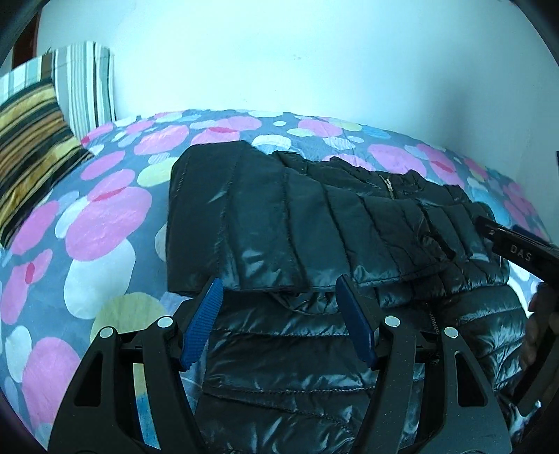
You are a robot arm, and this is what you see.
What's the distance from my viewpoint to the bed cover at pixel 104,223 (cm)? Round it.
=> 25
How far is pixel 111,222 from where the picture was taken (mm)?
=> 250
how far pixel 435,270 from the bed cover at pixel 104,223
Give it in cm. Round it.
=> 44
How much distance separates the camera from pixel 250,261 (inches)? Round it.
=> 5
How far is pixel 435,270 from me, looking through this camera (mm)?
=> 178
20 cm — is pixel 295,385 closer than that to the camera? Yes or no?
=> yes
